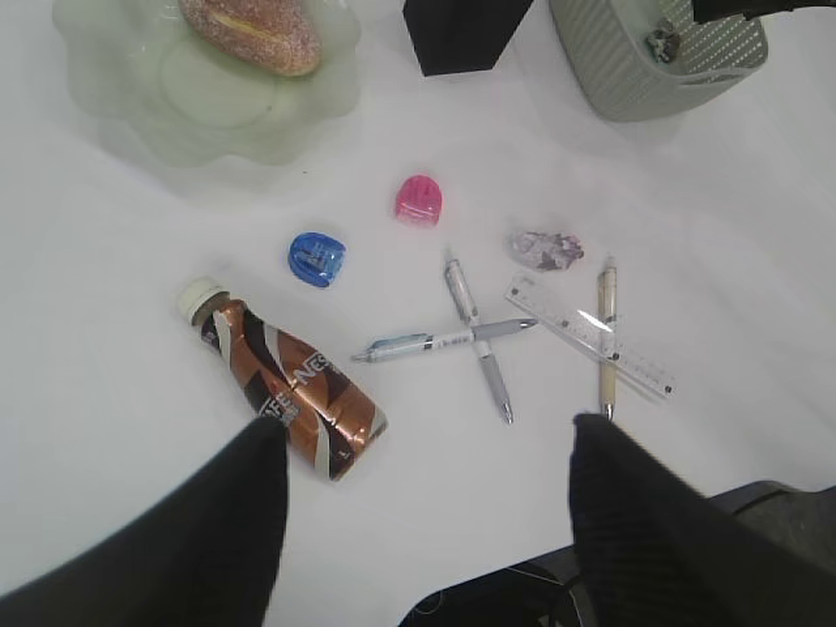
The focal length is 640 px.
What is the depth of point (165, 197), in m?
0.486
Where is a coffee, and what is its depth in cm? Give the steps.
Pixel: (288, 385)
Edges: (190, 285), (362, 453)
Span in pixels = √((362 − 190)² + (453 − 285)²) = 240 px
Physical span ≈ 16.4 cm
Distance from the camera = focal length × physical span ÷ span in pixels = 640 × 16.4 ÷ 240 = 43.7 cm
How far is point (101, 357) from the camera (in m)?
0.441
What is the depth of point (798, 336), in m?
0.611
